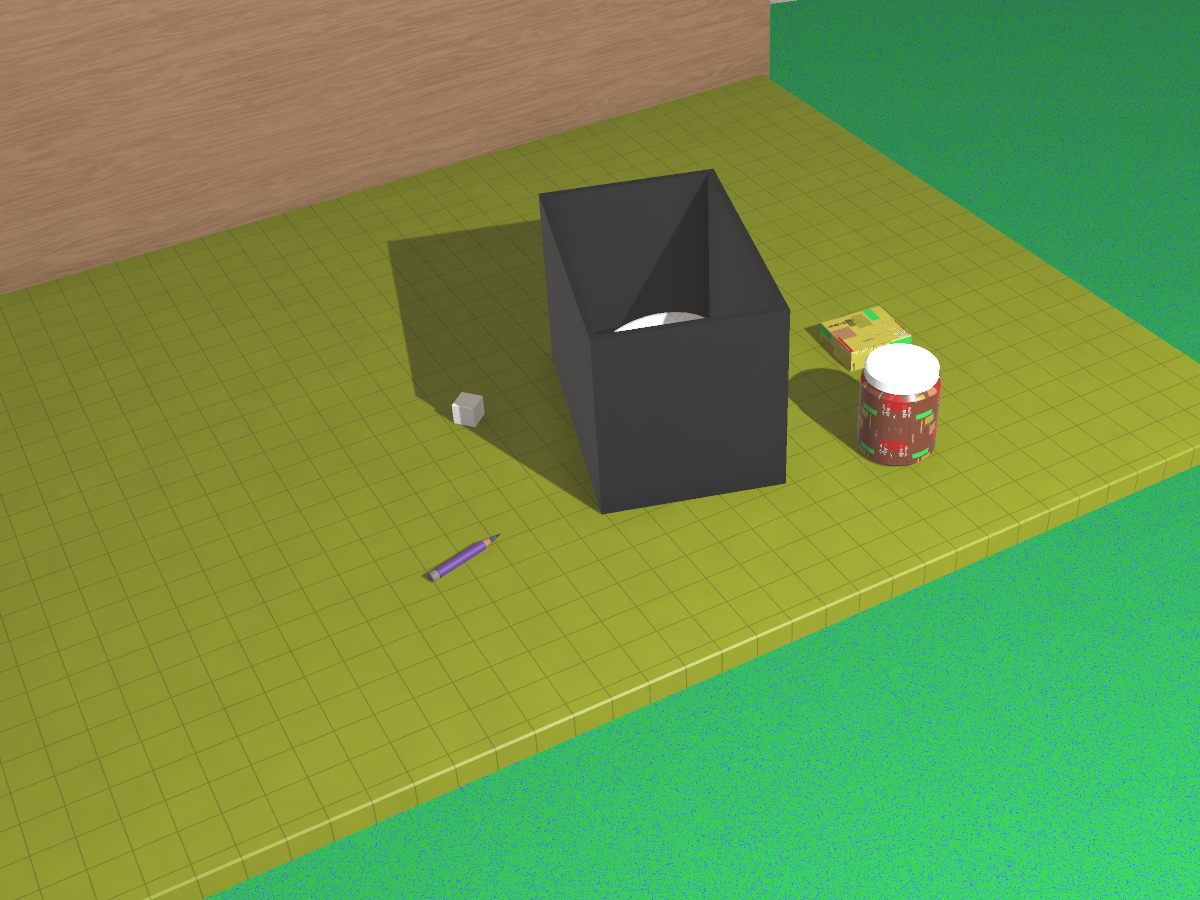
Give me the range from the camera to the spot at pixel 685,803. I need it in m. Reply in plain English.
Answer:
I'd estimate 2.3 metres.
distance from camera to the pen located at 460,559 in m? Reply in plain English.
Answer:
Maybe 1.6 metres.
How much distance separates the camera from the jar located at 898,404 in m? Reply in plain English.
Answer:
Around 1.7 metres.
Give me the depth of the box located at 861,335. I need it in m. Reply in plain English.
Answer:
Approximately 1.9 metres.
